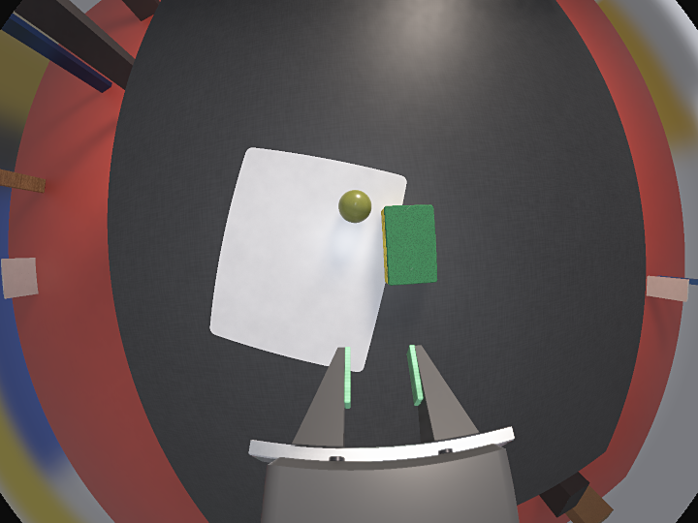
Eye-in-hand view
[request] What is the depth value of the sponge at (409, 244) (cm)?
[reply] 29.4 centimetres.
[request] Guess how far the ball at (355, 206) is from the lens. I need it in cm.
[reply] 28.4 centimetres.
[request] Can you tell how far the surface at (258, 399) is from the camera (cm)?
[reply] 33.1 centimetres.
